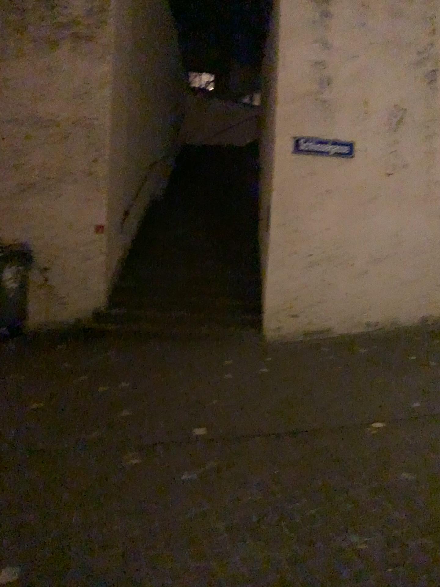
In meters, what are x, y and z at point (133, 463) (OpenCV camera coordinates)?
(-0.57, 1.16, 3.22)

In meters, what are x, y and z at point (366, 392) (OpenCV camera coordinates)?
(1.42, 1.01, 4.68)

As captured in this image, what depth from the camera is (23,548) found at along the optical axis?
7.53ft

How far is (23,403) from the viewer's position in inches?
170

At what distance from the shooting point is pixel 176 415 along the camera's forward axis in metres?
4.12

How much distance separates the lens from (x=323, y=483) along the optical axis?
2.95 meters

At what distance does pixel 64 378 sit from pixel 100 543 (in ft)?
9.32

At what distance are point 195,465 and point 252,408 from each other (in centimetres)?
119

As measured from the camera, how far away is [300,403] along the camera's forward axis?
4418 mm

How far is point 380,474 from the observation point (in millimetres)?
3076

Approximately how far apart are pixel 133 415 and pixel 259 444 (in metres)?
1.16

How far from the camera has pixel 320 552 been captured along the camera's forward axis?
2287 mm

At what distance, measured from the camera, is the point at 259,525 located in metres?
2.51

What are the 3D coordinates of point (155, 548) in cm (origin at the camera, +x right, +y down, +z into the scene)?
(-30, 124, 232)

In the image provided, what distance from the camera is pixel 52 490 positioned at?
2.84m
